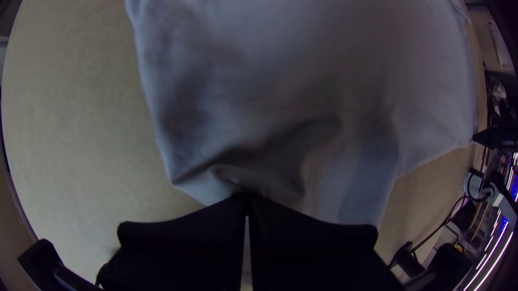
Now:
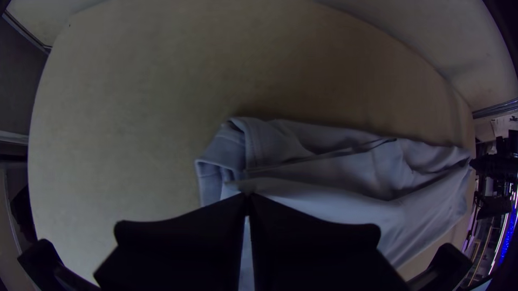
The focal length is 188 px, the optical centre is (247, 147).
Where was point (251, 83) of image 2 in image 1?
out of view
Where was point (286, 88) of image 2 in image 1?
out of view
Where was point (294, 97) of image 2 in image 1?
out of view
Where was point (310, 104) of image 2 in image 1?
out of view
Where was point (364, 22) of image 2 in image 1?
out of view
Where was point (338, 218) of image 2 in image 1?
out of view
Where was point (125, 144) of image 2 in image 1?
out of view
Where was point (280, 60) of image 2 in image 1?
out of view
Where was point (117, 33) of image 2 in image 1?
out of view
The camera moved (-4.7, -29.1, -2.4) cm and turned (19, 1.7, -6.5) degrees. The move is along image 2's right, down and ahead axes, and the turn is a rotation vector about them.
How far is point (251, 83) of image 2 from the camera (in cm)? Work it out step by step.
Match in image 1: out of view, so can't triangulate
Depth by eye: about 15.9 cm
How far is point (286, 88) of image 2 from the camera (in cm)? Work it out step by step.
Match in image 1: out of view, so can't triangulate
Depth by eye: about 16.3 cm
